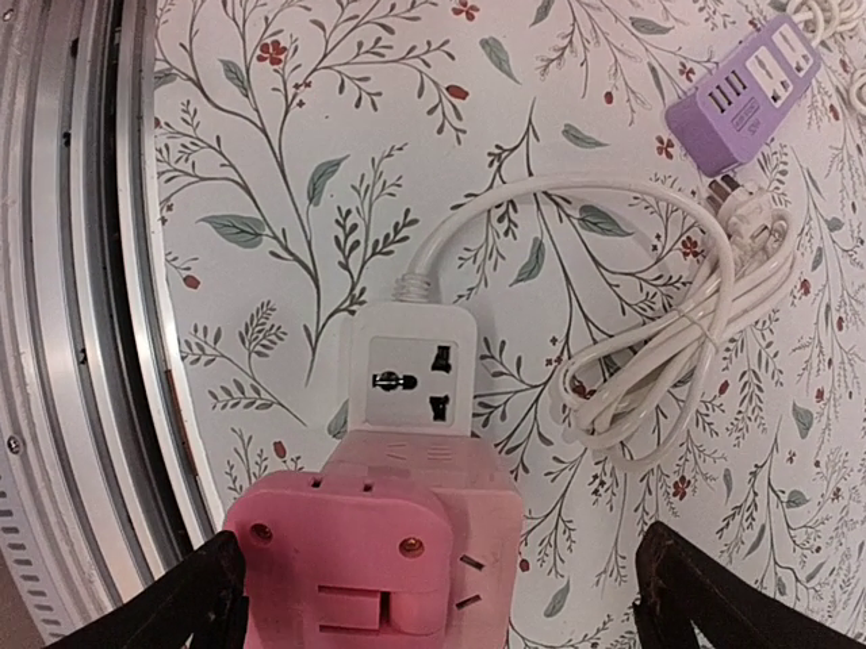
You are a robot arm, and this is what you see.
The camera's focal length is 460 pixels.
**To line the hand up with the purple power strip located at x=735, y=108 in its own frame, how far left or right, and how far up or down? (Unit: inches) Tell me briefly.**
Move 6.5 inches right and 4.3 inches up.

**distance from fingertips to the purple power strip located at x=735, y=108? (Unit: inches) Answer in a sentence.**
From the end effector fingertips to the purple power strip located at x=735, y=108 it is 10.2 inches.

